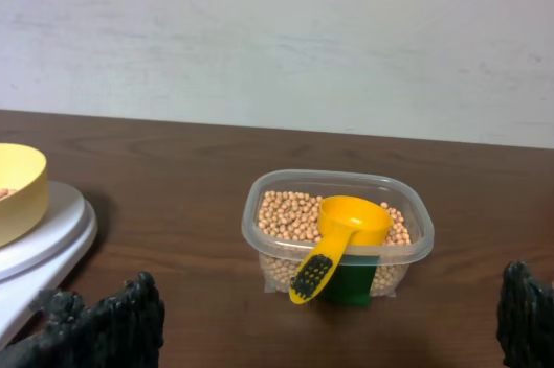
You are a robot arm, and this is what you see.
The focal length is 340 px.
Query: What's the range from the camera to the pale yellow bowl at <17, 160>? Give it in cm.
Result: approximately 31.1cm
Query: What lateral correction lines the TCP up with the pale yellow bowl? Give it in cm.
Result: 28.4cm to the left
Query: Can you confirm the yellow scoop at <352, 229> lies to the right of the end effector? Return a boolean.
Result: true
Query: Tool tip moves 40cm along its heading. Still short of the yellow scoop at <352, 229> afterwards? Return a boolean.
Result: false
